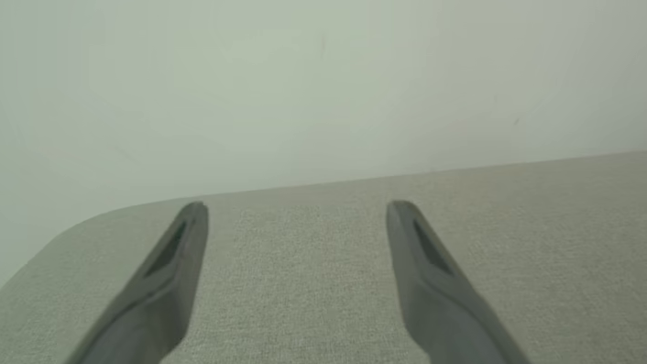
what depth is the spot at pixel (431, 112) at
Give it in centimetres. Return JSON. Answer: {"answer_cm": 66.8}
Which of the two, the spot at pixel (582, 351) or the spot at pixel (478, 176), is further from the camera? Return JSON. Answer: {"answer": "spot at pixel (478, 176)"}
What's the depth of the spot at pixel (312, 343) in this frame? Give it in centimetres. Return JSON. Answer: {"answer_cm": 28.0}
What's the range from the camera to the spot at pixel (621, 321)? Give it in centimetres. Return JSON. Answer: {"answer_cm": 27.2}
